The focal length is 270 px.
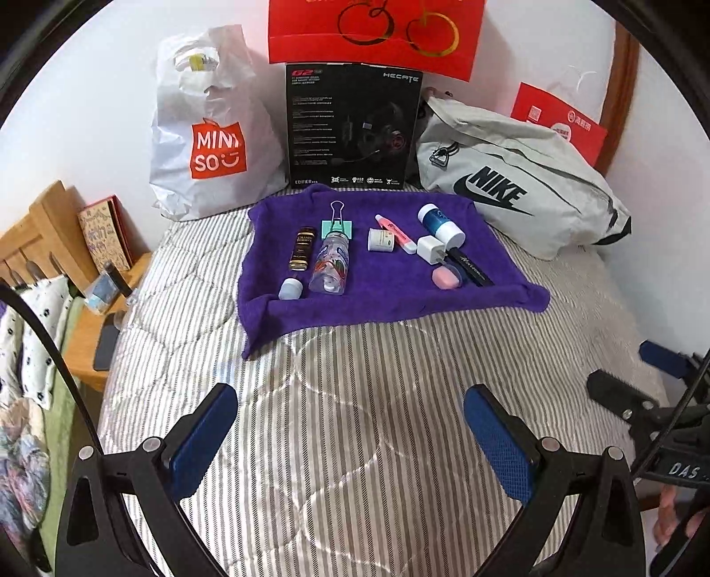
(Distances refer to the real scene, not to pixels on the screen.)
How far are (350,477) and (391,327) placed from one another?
6.37 inches

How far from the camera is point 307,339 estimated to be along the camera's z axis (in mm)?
282

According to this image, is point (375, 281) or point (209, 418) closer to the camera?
point (209, 418)

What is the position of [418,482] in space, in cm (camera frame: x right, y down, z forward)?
(5.8, 15.3, 19.8)

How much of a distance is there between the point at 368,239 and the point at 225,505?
0.360 metres

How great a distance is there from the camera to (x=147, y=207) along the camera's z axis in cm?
50.3

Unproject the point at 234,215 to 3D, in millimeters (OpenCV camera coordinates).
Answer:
(-196, -155, 412)

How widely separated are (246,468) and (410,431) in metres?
0.153

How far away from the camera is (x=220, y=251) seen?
1.168ft

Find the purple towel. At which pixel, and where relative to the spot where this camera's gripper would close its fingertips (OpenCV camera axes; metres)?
(391, 293), offset (0.041, -0.049, 0.145)

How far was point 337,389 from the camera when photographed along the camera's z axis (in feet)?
0.827

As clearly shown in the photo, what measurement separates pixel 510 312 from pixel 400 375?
179 mm

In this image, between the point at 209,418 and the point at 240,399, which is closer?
the point at 209,418

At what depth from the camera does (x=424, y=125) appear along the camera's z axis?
0.385 metres

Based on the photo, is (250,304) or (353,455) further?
(250,304)

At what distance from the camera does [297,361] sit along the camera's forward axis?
0.877 ft

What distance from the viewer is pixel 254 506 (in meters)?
0.177

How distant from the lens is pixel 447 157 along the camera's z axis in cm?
39.7

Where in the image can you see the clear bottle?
(332, 263)
